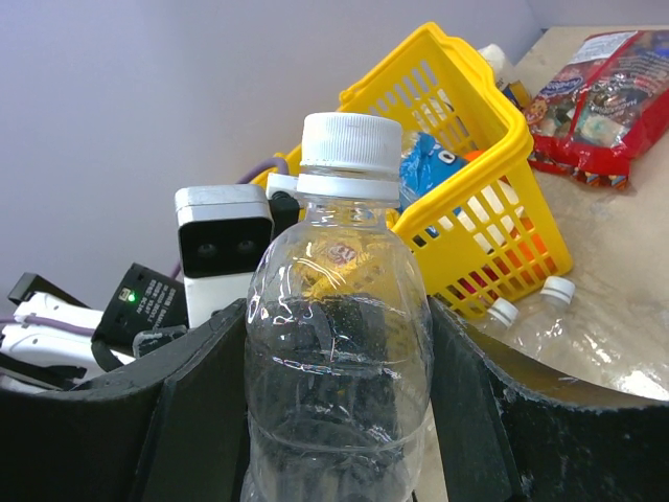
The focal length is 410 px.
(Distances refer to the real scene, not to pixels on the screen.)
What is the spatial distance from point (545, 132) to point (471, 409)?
1.907 feet

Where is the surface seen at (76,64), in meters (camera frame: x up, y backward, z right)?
(0.273, -0.575, -0.377)

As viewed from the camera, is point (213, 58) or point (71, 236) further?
point (71, 236)

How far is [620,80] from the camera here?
501mm

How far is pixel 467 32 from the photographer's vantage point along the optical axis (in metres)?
0.738

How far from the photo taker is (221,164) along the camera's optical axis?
0.705 metres

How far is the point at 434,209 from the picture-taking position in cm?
35.2

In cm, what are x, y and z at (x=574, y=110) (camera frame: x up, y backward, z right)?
(19.7, -54.5, 31.0)

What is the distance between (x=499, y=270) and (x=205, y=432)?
0.411 meters

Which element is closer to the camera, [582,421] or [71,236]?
[582,421]

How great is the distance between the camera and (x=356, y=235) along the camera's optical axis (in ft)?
0.395

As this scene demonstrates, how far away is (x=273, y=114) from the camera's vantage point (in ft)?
2.270

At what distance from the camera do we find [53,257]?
2.256 ft

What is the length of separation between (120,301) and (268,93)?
514 mm

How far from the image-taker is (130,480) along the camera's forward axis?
0.215 feet

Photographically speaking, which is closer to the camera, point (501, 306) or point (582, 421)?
point (582, 421)

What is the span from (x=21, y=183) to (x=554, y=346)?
776 mm

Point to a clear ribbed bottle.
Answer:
(340, 346)
